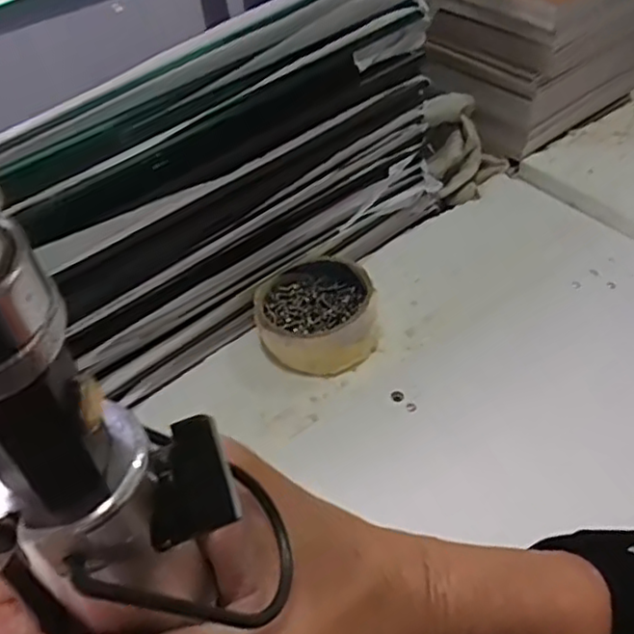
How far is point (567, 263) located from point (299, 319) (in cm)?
21.0

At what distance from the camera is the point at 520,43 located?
58.3cm

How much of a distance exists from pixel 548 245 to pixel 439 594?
400 mm

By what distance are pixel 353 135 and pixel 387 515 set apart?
0.267m

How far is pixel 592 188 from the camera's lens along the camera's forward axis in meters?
0.605

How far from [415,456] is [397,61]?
28.2 centimetres

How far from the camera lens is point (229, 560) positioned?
160mm

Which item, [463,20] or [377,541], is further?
[463,20]

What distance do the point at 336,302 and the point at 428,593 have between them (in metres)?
0.313

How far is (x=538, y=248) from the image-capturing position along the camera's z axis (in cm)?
53.9

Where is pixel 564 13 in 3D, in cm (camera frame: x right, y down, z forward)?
(25.9, -31.8, 70.9)

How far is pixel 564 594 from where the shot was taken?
0.207 m

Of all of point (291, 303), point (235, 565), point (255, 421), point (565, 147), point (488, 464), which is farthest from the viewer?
point (565, 147)

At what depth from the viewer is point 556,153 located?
25.55 inches

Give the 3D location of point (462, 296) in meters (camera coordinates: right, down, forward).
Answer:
(0.111, -0.016, 0.517)

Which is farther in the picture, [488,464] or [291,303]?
[291,303]

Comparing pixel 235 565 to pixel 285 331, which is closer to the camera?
pixel 235 565

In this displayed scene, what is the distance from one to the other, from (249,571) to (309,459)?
263 mm

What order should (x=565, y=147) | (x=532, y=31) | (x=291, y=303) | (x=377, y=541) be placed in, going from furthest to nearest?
(x=565, y=147)
(x=532, y=31)
(x=291, y=303)
(x=377, y=541)

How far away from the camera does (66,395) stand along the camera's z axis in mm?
101

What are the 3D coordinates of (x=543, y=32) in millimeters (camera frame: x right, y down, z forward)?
(188, -236, 560)

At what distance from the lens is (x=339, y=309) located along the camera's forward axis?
48.8 centimetres

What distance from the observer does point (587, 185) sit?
0.609 meters
